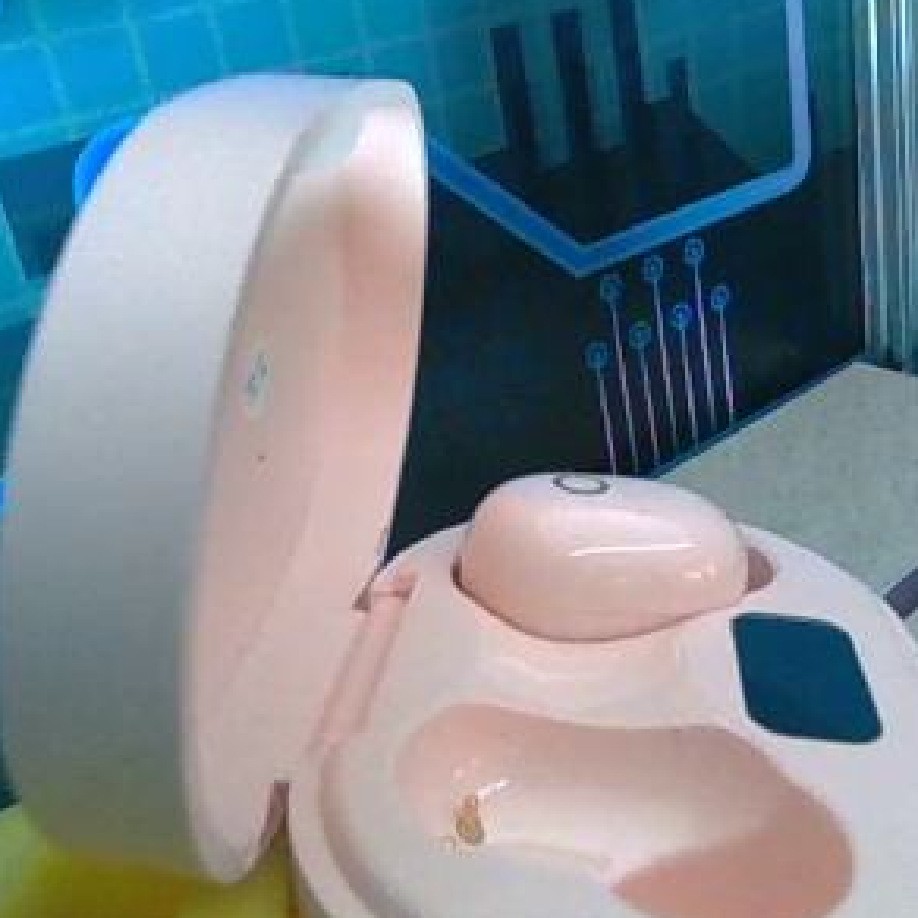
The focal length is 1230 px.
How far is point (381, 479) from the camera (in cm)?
9.8
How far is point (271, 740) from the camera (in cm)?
6.7
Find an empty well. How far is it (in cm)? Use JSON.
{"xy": [611, 803], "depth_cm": 6.7}
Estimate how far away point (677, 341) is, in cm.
81.0
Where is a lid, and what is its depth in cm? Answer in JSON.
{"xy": [202, 457], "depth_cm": 4.6}
